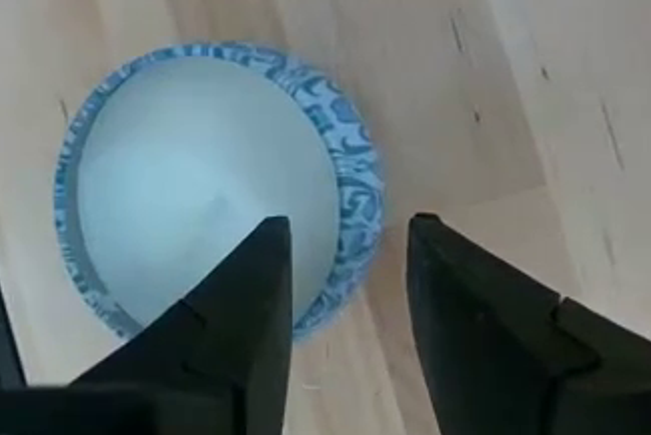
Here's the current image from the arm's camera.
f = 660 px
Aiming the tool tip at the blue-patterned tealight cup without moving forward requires 2.7 centimeters to the left and 0.4 centimeters up.
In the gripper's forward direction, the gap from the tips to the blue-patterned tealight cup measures 1.5 centimeters.
